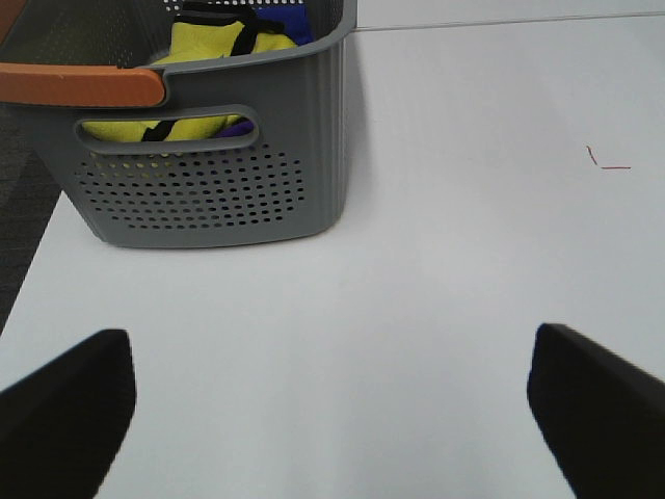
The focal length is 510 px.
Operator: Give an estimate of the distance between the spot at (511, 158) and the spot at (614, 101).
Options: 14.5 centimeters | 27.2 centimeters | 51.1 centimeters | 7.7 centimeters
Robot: 14.5 centimeters
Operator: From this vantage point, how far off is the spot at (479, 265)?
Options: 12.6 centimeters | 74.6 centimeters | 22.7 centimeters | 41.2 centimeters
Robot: 41.2 centimeters
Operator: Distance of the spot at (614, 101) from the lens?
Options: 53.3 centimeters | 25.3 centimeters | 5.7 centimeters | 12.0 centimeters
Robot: 53.3 centimeters
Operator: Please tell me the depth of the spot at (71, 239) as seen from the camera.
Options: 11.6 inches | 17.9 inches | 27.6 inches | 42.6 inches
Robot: 17.9 inches
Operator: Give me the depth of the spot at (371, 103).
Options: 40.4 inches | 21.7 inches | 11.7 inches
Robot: 21.7 inches
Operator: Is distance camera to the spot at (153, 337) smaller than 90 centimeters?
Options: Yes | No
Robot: Yes
